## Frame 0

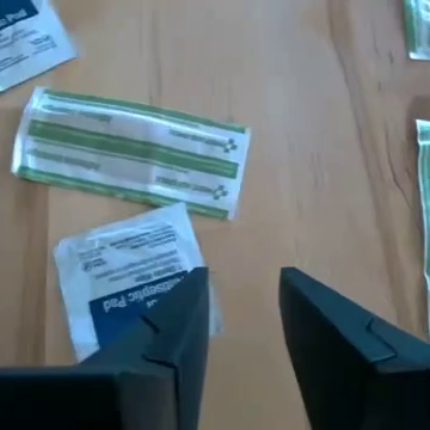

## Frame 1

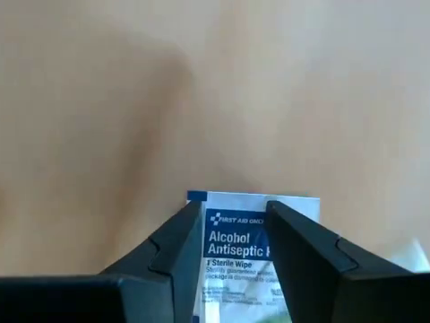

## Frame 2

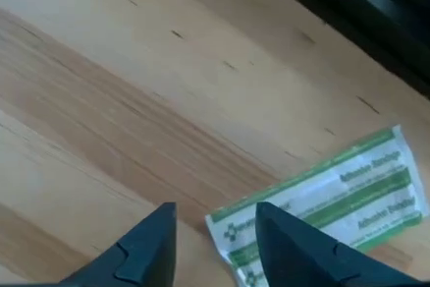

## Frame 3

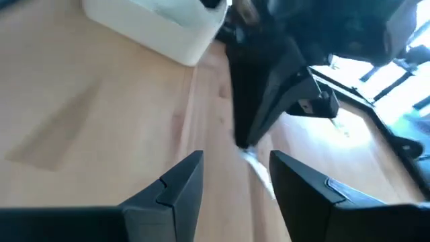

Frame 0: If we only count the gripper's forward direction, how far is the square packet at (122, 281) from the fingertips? About 2.9 cm, forward only.
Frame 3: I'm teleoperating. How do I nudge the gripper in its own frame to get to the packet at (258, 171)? 3.8 cm right, 9.7 cm down and 13.7 cm forward.
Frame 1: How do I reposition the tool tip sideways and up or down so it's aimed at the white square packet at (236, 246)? The move is 0.1 cm left and 1.0 cm down.
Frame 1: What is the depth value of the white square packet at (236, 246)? The camera is 10.5 cm from the white square packet at (236, 246).
